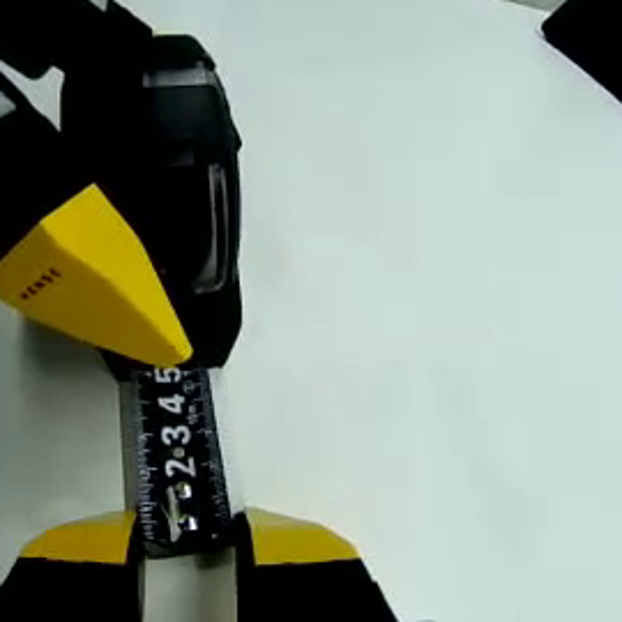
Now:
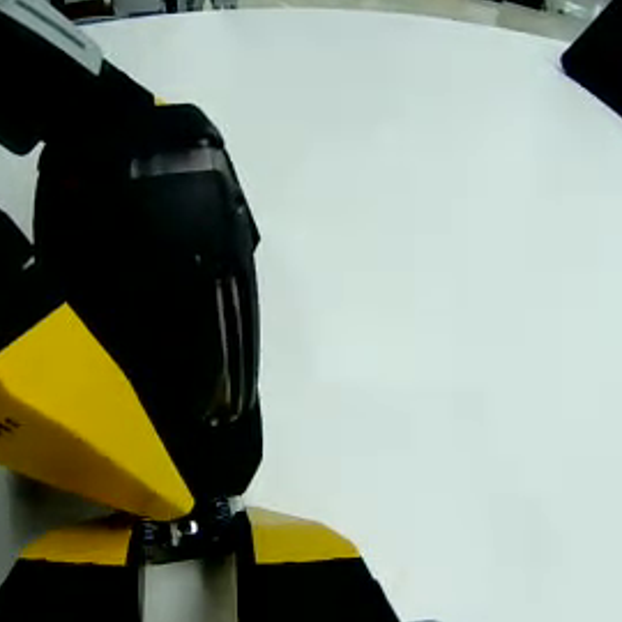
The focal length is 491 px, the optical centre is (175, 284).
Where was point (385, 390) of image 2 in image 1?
[363, 307]
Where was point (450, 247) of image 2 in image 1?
[427, 189]
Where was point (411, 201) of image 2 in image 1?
[391, 147]
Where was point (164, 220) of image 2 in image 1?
[168, 126]
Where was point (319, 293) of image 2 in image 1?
[303, 222]
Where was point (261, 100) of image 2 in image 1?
[254, 54]
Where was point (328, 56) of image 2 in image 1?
[319, 17]
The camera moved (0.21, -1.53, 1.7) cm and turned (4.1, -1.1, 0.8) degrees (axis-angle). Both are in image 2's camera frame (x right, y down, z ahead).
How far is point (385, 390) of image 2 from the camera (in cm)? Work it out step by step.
Same point in image 1: (363, 307)
Lens distortion: too large to triangulate
Estimated depth: about 14.5 cm
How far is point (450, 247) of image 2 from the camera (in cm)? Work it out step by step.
Same point in image 1: (427, 189)
Lens distortion: too large to triangulate
Estimated depth: about 18.6 cm
